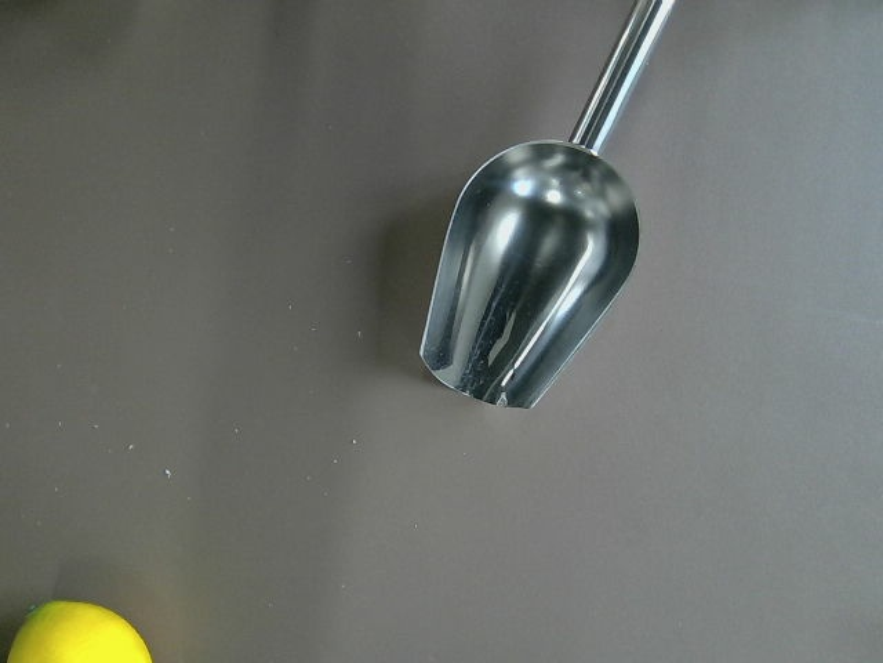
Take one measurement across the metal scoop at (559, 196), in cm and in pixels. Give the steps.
Actual span ≈ 8.4 cm
Edge pixels: (475, 175), (636, 215)
Apparent span = √((636 − 475)² + (215 − 175)²) = 166 px
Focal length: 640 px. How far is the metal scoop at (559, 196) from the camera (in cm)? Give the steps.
Depth = focal length × actual span / apparent span = 640 × 8.4 / 166 = 32.4 cm
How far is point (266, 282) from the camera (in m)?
0.375
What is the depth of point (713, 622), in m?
0.375
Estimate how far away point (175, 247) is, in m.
0.375
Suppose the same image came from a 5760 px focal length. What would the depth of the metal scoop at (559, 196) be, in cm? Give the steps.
Depth = focal length × actual span / apparent span = 5760 × 8.4 / 166 = 291.5 cm
